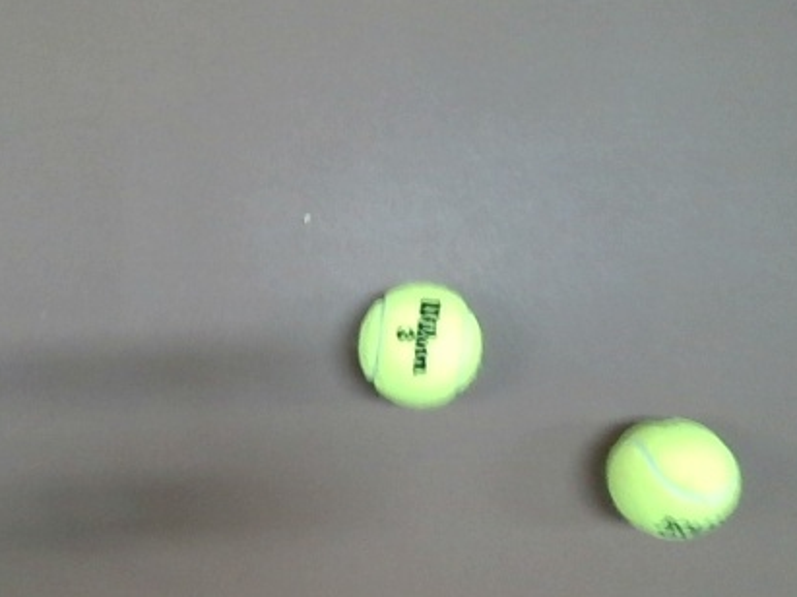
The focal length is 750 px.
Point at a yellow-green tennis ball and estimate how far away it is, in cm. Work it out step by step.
Location: (671, 475)
Opposite edges: (673, 419), (673, 539)
Span in the image = 539 − 419 = 120 px
Actual span ≈ 6.8 cm
Distance = focal length × actual span ÷ span in the image = 750 × 6.8 ÷ 120 = 42.5 cm
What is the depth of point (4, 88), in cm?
44.3
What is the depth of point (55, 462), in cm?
46.9
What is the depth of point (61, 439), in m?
0.467
